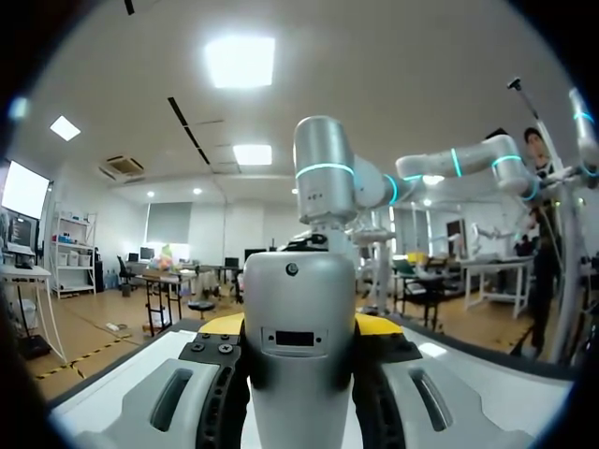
Let me know the depth of the spot at 453,257. Reply in plain English.
In this image, the depth of the spot at 453,257 is roughly 4.19 m.
Let me know the depth of the spot at 338,84. Reply in plain English.
In this image, the depth of the spot at 338,84 is roughly 1.65 m.
Let me know the depth of the spot at 449,221. Reply in plain English.
In this image, the depth of the spot at 449,221 is roughly 4.73 m.
Let me know the depth of the spot at 326,240. Reply in plain English.
In this image, the depth of the spot at 326,240 is roughly 0.28 m.
Let me know the depth of the spot at 299,79. Reply in plain English.
In this image, the depth of the spot at 299,79 is roughly 1.57 m.
